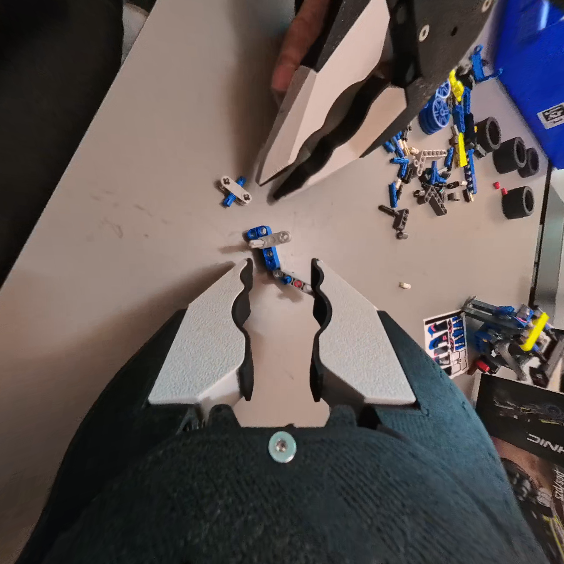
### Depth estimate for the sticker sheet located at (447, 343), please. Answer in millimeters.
282

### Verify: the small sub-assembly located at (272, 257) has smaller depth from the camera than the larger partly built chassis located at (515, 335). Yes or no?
yes

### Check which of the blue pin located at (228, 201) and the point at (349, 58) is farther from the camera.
blue pin located at (228, 201)

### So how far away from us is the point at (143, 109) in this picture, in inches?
5.6

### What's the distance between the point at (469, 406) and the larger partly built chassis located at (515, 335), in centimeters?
27.4

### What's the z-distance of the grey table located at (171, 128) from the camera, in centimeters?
14.8

